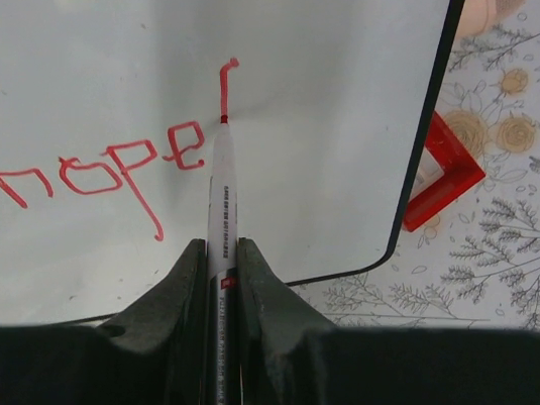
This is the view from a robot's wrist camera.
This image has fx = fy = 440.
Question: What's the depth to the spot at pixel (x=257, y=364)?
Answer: Roughly 6.8 centimetres.

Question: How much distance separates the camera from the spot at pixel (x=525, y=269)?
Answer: Roughly 34.9 centimetres.

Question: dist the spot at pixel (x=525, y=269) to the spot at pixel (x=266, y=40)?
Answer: Roughly 29.0 centimetres.

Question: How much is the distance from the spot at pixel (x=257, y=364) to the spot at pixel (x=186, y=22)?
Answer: Roughly 12.3 centimetres.

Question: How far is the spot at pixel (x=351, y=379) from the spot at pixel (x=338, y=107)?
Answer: Roughly 17.4 centimetres.

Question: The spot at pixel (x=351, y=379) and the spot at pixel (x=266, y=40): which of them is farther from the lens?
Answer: The spot at pixel (x=266, y=40).

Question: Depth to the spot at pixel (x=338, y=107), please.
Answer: Roughly 19.5 centimetres.

